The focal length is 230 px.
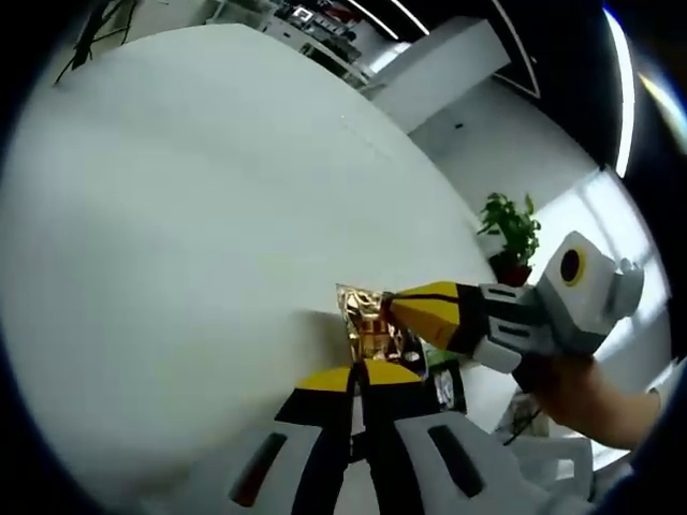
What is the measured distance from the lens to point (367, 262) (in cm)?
21.7

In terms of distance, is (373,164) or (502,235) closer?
(373,164)

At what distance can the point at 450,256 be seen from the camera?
0.437 meters

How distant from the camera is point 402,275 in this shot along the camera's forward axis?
253mm

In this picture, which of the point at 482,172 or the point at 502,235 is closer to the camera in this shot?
the point at 502,235

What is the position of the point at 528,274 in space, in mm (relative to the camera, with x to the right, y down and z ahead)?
(880, 83, 856)

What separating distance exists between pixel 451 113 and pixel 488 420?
3.774 m

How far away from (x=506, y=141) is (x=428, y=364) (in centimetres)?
317.1

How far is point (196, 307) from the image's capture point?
0.095 m

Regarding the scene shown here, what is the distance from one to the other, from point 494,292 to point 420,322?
72 mm

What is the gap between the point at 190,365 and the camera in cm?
7.8

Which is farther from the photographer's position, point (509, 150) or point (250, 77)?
point (509, 150)

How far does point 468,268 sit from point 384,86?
1646 mm

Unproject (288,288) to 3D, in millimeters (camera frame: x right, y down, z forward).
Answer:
(-39, 20, 142)

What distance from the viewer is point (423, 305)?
14.0 centimetres

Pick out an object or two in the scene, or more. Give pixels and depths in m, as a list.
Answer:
- potted plant [511,227]: 0.773 m
- white table [192,236]: 0.109 m
- crinkled gold foil packet [370,326]: 0.137 m

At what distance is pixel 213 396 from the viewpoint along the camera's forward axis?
0.078 metres

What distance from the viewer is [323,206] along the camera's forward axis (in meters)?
0.212
